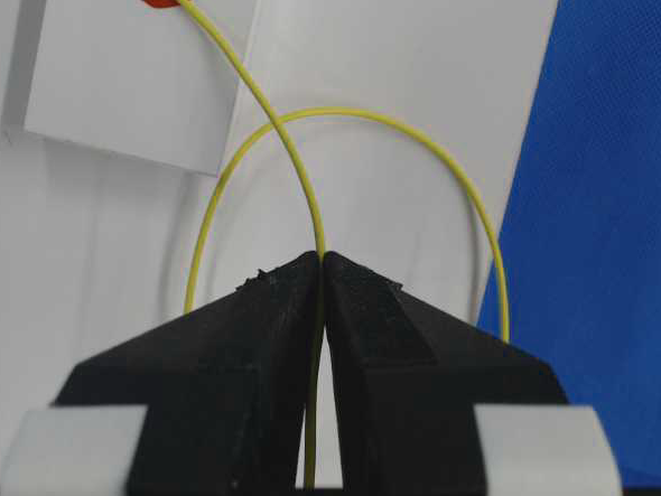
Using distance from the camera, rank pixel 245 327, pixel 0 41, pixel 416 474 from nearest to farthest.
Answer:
pixel 416 474
pixel 245 327
pixel 0 41

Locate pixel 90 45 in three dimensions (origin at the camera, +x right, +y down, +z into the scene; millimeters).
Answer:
(-65, -55, 191)

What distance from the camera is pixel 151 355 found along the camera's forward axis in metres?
0.08

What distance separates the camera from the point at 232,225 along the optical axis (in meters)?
0.22

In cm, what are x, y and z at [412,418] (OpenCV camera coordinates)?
(0.8, 1.7, 7.1)

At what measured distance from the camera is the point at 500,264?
225 millimetres

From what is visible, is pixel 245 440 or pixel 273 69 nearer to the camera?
pixel 245 440

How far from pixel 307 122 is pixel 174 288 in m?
0.07

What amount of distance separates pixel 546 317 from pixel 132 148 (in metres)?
0.14

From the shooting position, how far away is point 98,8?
0.19 m

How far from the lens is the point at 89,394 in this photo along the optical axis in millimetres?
72

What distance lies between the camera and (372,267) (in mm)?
229

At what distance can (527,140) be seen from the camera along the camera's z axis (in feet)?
0.76

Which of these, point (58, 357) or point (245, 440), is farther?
point (58, 357)

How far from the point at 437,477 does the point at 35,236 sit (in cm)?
18.0

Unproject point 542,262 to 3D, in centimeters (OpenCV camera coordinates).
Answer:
(7.0, 0.5, 23.8)

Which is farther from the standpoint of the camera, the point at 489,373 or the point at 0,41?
the point at 0,41

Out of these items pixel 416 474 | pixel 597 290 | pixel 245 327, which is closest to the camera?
pixel 416 474

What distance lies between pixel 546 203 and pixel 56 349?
163 mm

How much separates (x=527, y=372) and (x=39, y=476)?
4.9cm

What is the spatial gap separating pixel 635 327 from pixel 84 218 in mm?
184

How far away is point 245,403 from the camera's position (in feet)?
0.23

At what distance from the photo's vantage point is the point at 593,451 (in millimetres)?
66
